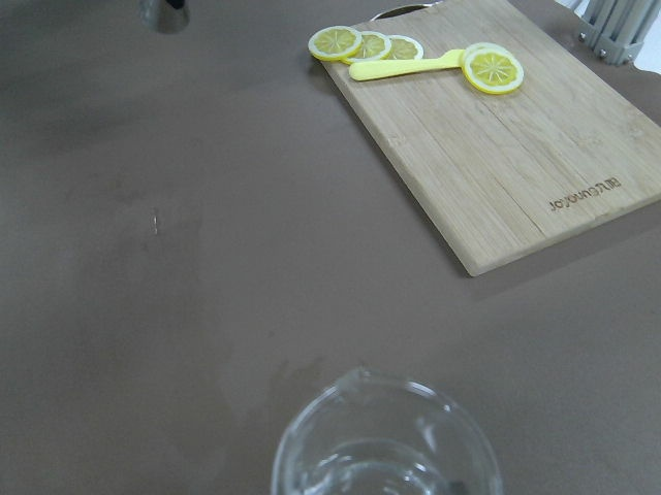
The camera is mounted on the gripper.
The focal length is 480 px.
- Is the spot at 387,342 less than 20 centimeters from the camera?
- no
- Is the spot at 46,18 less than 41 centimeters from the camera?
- no
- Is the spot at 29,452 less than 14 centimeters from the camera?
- no
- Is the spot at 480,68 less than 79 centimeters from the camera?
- yes
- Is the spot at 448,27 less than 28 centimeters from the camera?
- no
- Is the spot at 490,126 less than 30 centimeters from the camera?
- no
